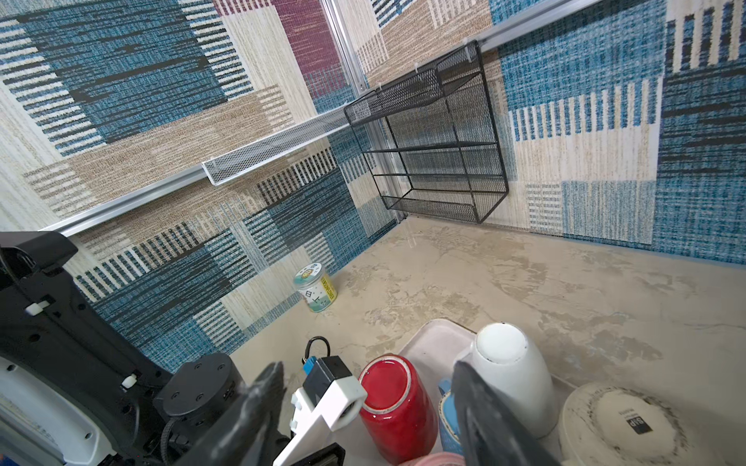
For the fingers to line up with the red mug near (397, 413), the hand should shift 3 centimetres to the right.
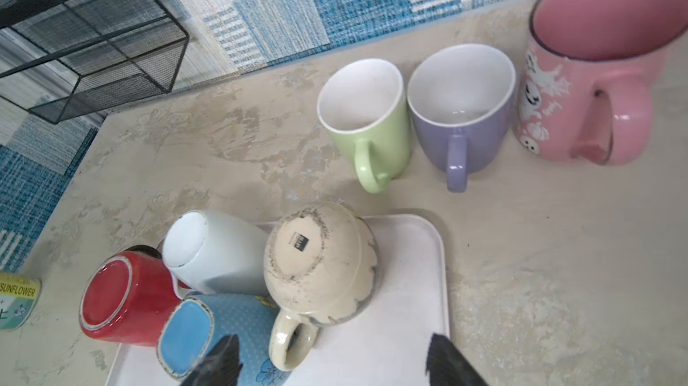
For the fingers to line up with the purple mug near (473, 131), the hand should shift 11 centimetres to the right.
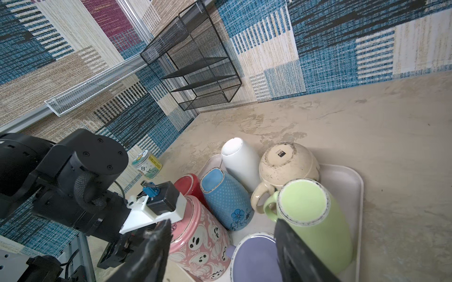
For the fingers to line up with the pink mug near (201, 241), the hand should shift 3 centimetres to the left.
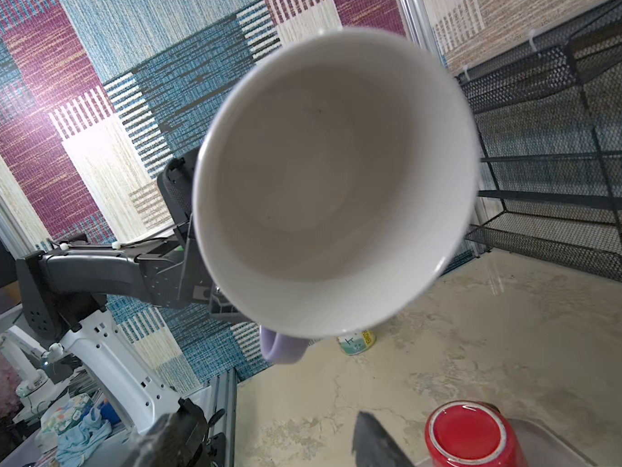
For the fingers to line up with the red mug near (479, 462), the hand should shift 20 centimetres to the right.
